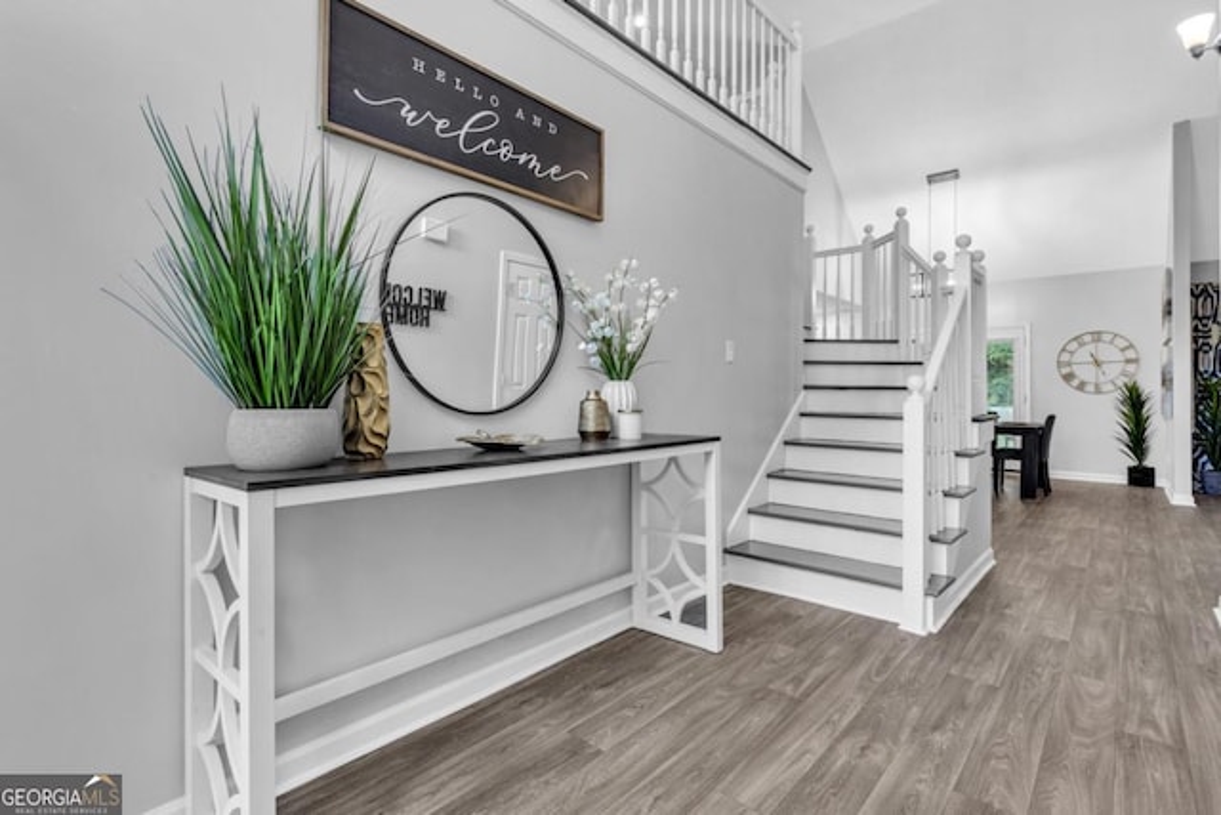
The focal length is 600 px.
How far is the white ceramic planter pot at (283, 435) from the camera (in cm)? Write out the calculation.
Edge pixels: (225, 440), (341, 439)
Physical span ≈ 25.1 cm
Span in pixels = √((341 - 225)² + (440 - 439)²) = 116 px
Depth = focal length × physical span / span in pixels = 600 × 25.1 / 116 = 129.8 cm
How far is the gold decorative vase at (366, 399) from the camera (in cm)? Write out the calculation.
Edge pixels: (366, 322), (366, 459)
Physical span ≈ 36.3 cm
Span in pixels = 459 - 322 = 137 px
Depth = focal length × physical span / span in pixels = 600 × 36.3 / 137 = 159.0 cm
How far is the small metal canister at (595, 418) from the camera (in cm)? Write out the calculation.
Edge pixels: (595, 390), (595, 440)
Physical span ≈ 18.7 cm
Span in pixels = 440 - 390 = 50 px
Depth = focal length × physical span / span in pixels = 600 × 18.7 / 50 = 224.4 cm
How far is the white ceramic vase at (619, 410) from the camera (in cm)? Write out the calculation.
Edge pixels: (614, 379), (634, 440)
Physical span ≈ 24.9 cm
Span in pixels = √((634 - 614)² + (440 - 379)²) = 64 px
Depth = focal length × physical span / span in pixels = 600 × 24.9 / 64 = 233.4 cm
